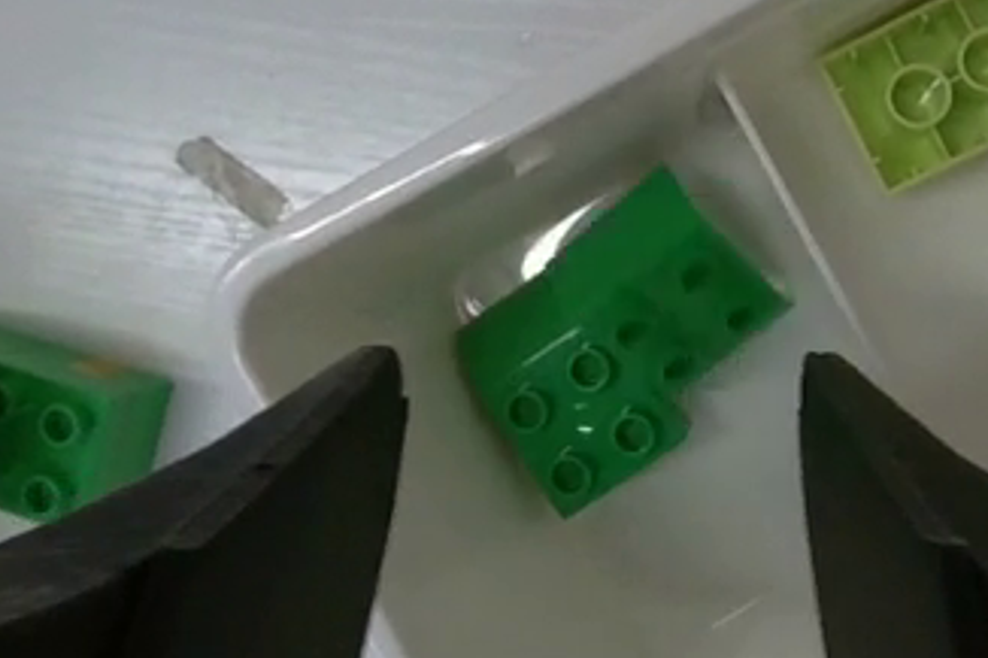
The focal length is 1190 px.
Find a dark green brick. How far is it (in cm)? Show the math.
Pixel: (616, 341)
Edge pixels: (505, 440), (734, 251)
Apparent size = √((734 − 505)² + (440 − 251)²) = 297 px
True size ≈ 6.2 cm
Depth = focal length × true size ÷ apparent size = 1190 × 6.2 ÷ 297 = 24.8 cm
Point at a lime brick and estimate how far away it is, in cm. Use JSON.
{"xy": [956, 71], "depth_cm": 24.0}
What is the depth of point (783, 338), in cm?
26.7
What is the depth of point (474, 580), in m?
0.214
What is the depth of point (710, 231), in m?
0.243
